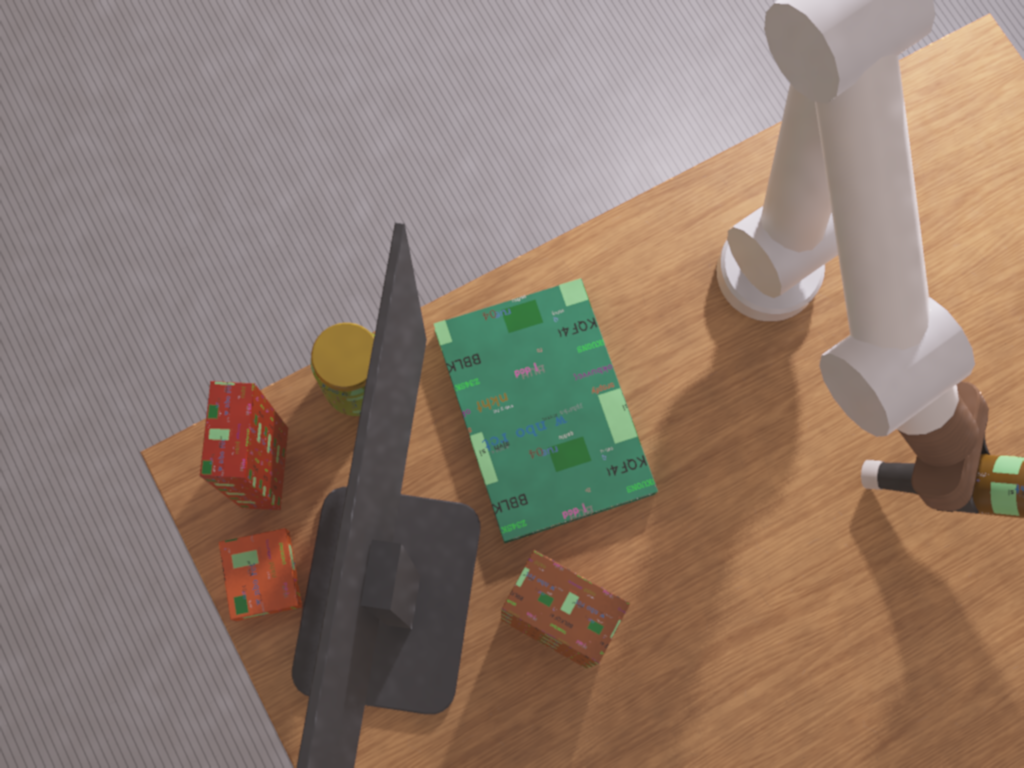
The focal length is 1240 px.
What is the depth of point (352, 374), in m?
1.24
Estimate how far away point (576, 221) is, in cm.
218.6
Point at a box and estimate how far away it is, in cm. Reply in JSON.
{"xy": [244, 446], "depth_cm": 114.4}
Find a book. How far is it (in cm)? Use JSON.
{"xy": [544, 410], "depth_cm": 133.3}
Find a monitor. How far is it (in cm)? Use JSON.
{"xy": [383, 568], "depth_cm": 103.3}
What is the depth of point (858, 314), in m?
1.04
